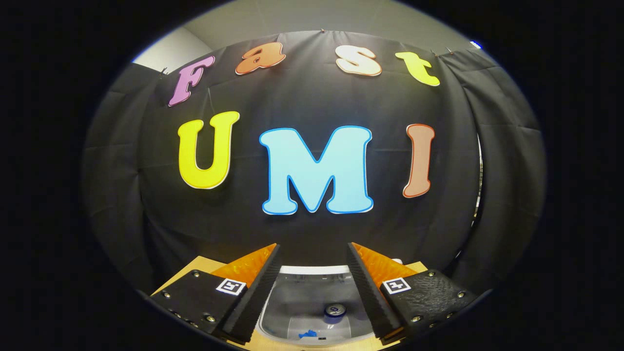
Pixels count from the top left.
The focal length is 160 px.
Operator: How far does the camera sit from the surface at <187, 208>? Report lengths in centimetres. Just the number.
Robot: 47.2
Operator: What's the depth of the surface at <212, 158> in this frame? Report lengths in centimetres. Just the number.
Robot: 43.5
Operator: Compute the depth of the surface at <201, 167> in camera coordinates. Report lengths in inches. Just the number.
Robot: 17.2
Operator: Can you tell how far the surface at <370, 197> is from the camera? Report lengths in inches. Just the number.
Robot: 18.2
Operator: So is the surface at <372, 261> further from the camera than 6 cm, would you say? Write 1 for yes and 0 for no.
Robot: 1
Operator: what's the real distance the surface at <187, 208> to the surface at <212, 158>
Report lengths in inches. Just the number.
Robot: 11.1
